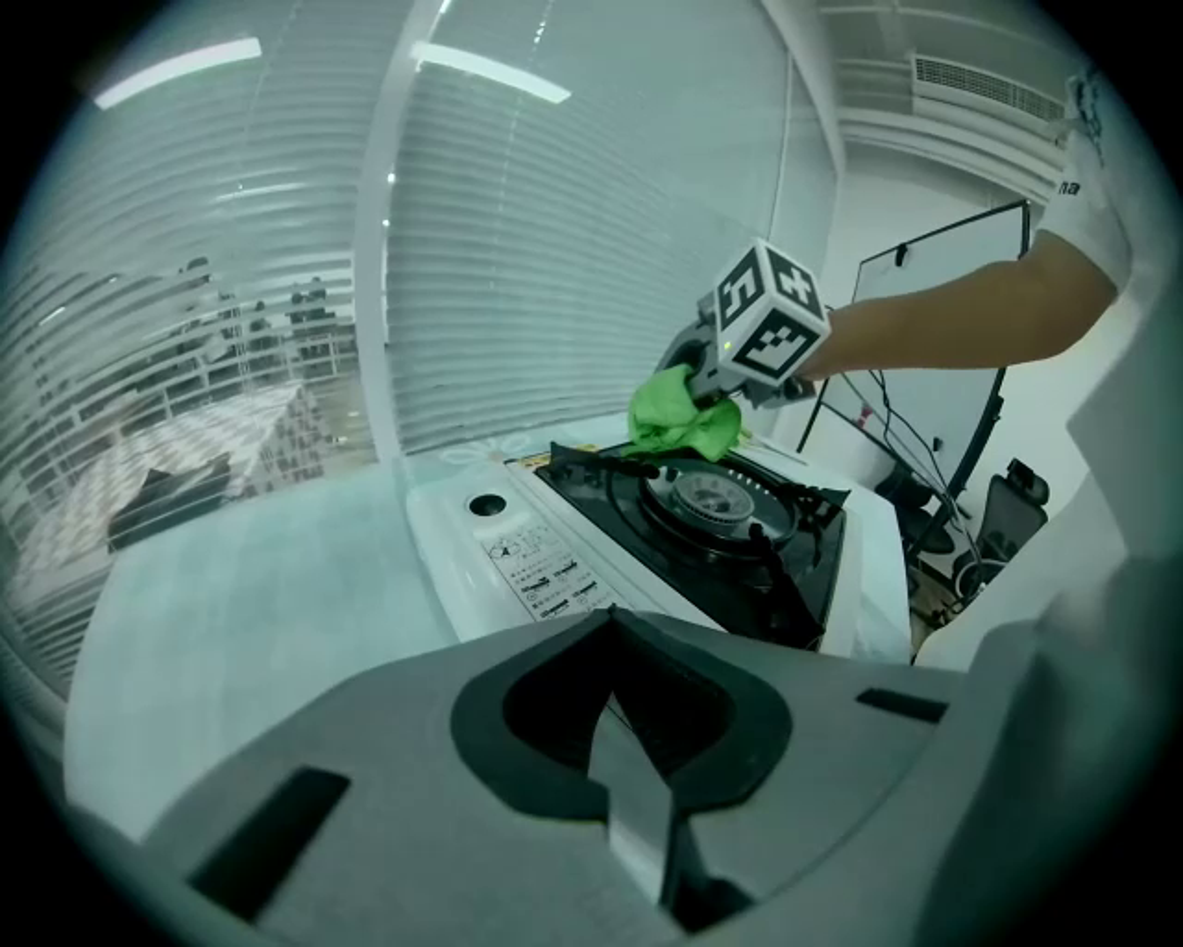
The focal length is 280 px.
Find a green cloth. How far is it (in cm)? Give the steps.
Position in the image: (662, 415)
Endpoints: (631, 406), (739, 417)
Size in pixels = √((739 - 631)² + (417 - 406)²) = 109 px
Actual size ≈ 11.4 cm
Depth = focal length · actual size / size in pixels = 280 · 11.4 / 109 = 29.3 cm
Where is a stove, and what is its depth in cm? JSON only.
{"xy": [732, 548], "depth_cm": 16.0}
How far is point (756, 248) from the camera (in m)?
0.150
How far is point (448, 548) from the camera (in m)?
0.136
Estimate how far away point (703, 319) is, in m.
0.228
